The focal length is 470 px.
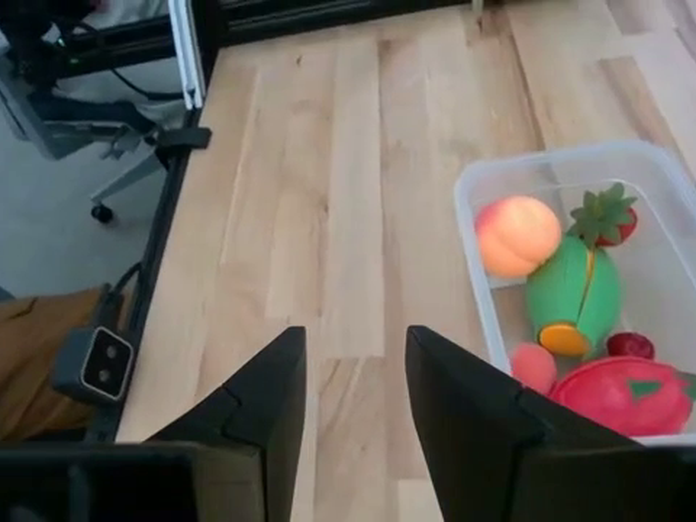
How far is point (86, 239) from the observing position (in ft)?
4.984

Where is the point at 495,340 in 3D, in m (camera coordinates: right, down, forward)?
(0.070, 0.038, 0.231)

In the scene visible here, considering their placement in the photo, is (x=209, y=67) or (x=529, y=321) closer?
(x=529, y=321)

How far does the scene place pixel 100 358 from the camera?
0.315m

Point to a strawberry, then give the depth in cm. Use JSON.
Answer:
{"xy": [605, 215], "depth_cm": 29.3}

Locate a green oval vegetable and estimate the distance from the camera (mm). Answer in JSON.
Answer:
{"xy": [573, 297], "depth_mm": 274}

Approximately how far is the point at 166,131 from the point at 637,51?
1.521ft

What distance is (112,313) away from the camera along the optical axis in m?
0.347

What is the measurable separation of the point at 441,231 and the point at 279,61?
0.983 feet

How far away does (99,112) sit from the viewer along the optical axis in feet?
3.636

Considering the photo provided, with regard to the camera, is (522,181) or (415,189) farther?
(415,189)

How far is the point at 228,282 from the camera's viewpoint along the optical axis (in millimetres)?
379

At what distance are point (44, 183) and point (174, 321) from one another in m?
1.721

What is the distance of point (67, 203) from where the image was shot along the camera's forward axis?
1630mm

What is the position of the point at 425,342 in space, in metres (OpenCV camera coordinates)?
(0.016, 0.017, 0.097)

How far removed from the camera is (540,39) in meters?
0.473

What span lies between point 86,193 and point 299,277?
5.196 feet

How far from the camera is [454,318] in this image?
33.2cm

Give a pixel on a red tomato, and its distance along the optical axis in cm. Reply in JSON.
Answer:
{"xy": [619, 399], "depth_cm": 24.2}

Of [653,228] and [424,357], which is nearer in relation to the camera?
[424,357]
